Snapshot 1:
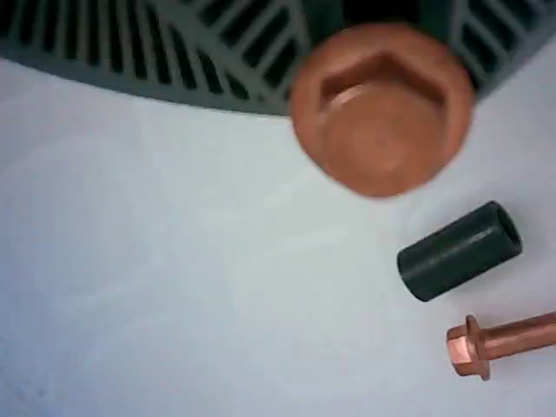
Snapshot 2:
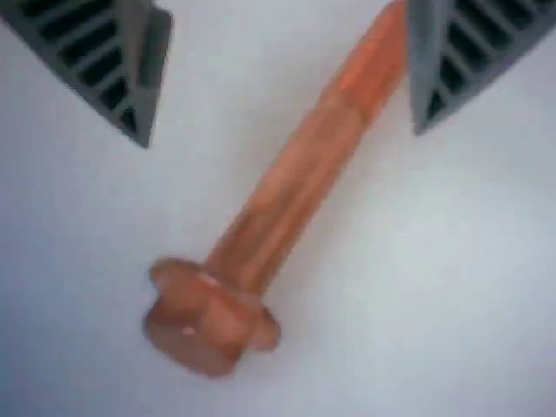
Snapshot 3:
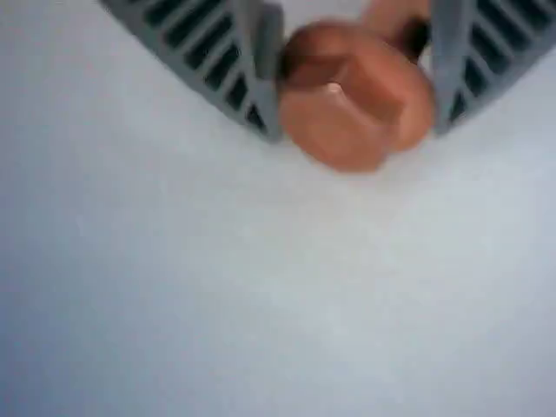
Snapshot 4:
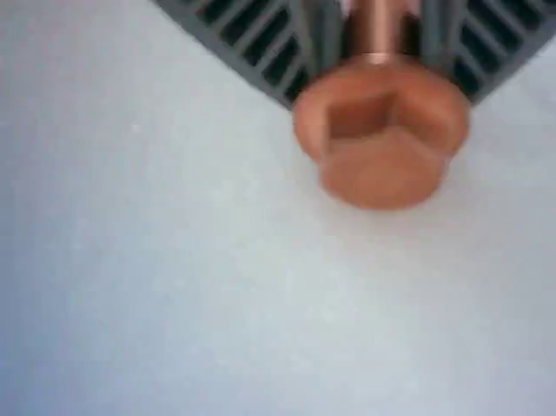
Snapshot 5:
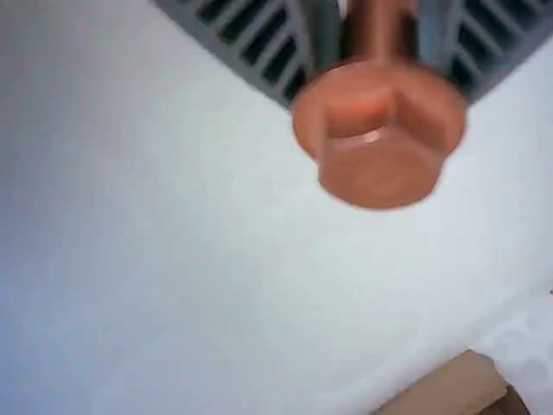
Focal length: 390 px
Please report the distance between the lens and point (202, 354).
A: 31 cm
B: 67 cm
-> A
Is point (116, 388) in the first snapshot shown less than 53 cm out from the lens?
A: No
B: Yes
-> B
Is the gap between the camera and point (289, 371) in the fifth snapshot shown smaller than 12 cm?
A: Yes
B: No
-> B
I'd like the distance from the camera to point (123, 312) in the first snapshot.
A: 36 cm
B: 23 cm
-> B
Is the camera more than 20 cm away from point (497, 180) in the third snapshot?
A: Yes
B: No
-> B
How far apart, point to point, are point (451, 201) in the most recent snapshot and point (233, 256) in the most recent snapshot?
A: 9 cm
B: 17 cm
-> B
